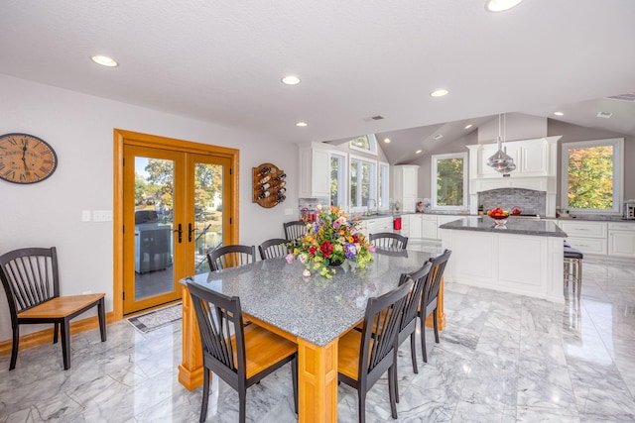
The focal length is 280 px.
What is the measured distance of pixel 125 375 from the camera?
212cm

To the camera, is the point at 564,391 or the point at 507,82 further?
the point at 507,82

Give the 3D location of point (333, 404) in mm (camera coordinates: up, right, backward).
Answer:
(-856, 72, -1257)

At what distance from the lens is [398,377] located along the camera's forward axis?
2102 mm

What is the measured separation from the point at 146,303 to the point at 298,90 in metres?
2.95

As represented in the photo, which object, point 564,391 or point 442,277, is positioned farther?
point 442,277

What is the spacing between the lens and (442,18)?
1574 mm

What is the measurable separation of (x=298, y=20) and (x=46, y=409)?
282 centimetres

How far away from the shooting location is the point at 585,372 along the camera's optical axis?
2.12m

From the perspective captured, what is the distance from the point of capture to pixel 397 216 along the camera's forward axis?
777 cm

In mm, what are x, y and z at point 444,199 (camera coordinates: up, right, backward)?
(350, 3718, -8352)

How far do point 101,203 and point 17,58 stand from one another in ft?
4.41

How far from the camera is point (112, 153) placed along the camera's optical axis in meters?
2.97

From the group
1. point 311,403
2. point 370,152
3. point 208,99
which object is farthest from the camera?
point 370,152

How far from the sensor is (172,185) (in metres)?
3.49

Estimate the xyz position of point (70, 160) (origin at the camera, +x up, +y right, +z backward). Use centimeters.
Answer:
(49, -237, -273)

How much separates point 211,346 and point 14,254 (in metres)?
2.11

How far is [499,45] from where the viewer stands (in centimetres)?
184

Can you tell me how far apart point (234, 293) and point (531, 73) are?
278cm

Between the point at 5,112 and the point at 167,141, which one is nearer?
the point at 5,112

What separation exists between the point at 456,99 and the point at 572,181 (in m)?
5.62

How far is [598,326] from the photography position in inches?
112

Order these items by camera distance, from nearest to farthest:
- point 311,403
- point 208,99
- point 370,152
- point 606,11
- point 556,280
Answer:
point 311,403 → point 606,11 → point 208,99 → point 556,280 → point 370,152
